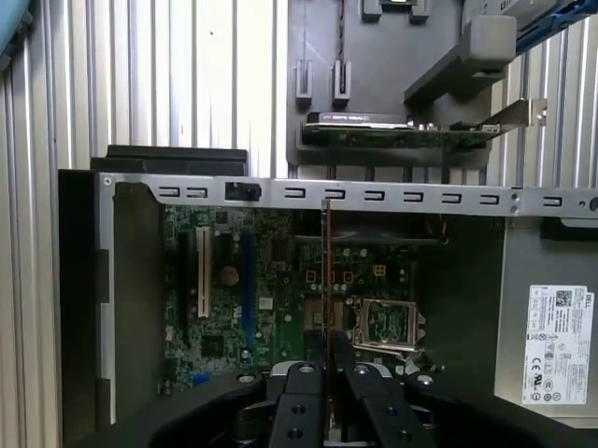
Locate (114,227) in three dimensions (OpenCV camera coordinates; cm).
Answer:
(-10.7, -0.1, 21.2)

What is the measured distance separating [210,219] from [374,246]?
16.3 centimetres

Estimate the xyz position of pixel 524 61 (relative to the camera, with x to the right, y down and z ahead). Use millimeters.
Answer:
(230, -171, 373)

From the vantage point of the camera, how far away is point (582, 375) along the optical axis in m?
0.235

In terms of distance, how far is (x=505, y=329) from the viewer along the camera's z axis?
0.757 ft

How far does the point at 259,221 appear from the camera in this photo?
0.363 meters

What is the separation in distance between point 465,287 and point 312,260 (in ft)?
0.477

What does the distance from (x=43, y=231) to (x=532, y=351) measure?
16.99 inches

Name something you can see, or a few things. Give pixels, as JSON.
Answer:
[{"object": "ram", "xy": [326, 271]}]

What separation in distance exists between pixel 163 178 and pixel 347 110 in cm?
21.9

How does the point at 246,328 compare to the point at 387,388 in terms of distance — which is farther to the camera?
the point at 246,328

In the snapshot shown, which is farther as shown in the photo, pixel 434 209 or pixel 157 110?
pixel 157 110

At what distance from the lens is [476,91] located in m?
0.360

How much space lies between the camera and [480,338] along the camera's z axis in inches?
9.92

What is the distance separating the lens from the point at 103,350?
0.214m

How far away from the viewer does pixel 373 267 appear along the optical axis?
1.210 feet

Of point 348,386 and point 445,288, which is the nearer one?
point 348,386

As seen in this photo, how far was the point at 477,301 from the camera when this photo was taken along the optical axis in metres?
0.257
